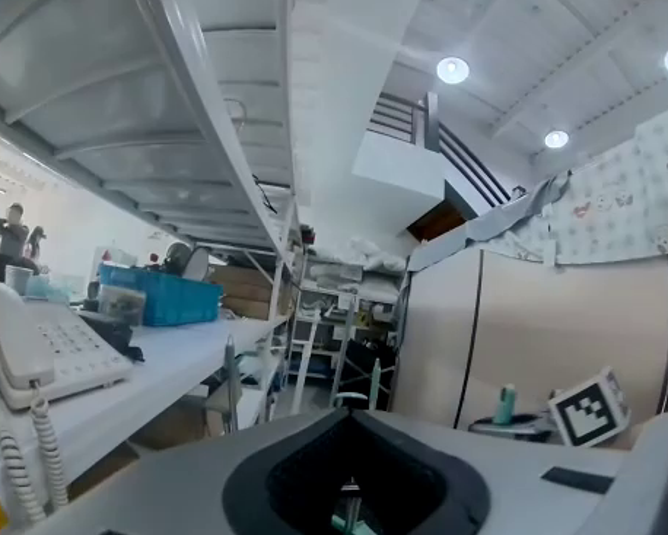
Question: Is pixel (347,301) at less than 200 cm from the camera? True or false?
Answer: False

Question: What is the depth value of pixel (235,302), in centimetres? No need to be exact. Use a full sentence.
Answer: From where the picture was taken, pixel (235,302) is about 127 cm away.

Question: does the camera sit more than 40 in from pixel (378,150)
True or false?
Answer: True

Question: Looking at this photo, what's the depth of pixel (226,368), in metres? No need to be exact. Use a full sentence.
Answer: The estimated depth of pixel (226,368) from the camera is 0.49 m.

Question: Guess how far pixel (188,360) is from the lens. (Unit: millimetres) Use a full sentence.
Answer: The distance between the lens and pixel (188,360) is 344 mm.

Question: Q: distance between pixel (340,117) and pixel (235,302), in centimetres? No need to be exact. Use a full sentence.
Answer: Between pixel (340,117) and pixel (235,302), the distance is 152 cm.

